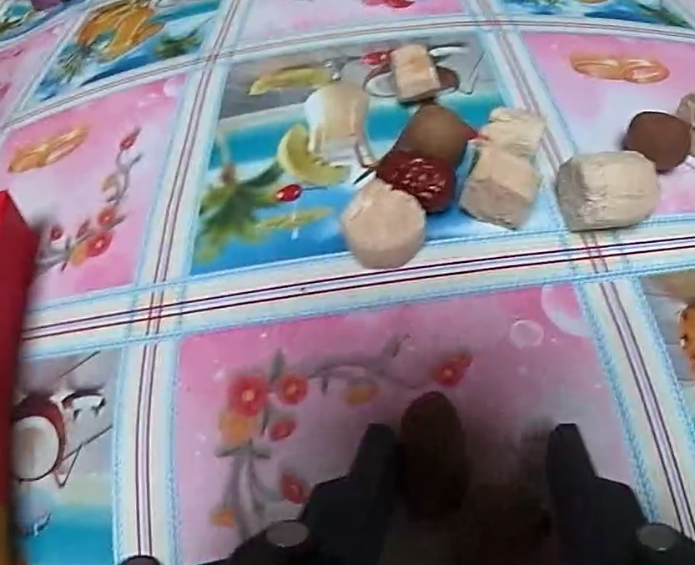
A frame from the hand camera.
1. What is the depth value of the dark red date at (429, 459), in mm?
117 mm.
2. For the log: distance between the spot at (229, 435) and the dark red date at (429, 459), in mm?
54 mm.
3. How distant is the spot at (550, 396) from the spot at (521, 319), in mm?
25 mm.
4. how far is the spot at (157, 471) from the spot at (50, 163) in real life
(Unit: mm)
169 mm.
